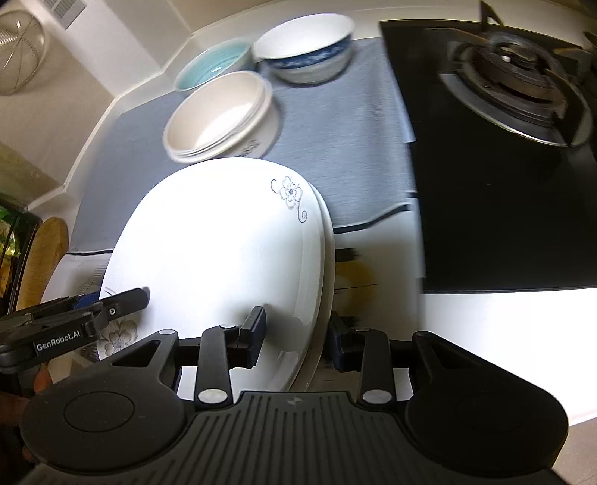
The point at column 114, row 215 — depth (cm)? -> 33.3cm
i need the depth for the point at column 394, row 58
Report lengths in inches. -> 10.5in
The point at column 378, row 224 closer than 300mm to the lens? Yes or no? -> Yes
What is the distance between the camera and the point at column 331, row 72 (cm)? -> 26.7cm
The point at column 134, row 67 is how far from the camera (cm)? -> 37.4cm
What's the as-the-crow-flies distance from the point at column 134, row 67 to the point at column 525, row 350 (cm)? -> 65.6cm
